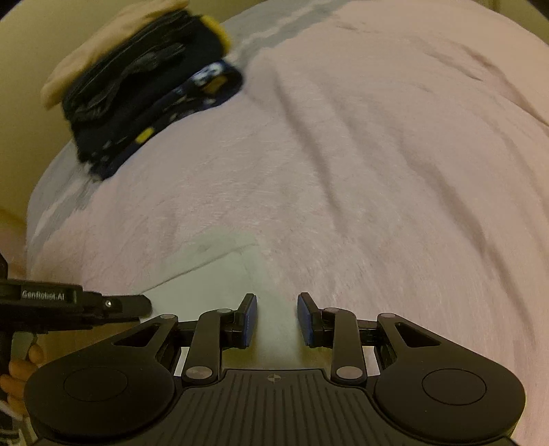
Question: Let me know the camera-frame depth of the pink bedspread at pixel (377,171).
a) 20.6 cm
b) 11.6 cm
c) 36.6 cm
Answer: a) 20.6 cm

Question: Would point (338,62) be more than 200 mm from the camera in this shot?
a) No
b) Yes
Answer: b) Yes

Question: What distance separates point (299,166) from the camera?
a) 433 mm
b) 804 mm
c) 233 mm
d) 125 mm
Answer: c) 233 mm

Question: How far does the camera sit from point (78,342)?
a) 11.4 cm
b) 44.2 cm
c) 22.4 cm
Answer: c) 22.4 cm

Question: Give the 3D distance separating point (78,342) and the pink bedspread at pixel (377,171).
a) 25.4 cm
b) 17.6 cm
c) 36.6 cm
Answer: c) 36.6 cm

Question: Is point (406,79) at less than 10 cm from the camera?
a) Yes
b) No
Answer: b) No

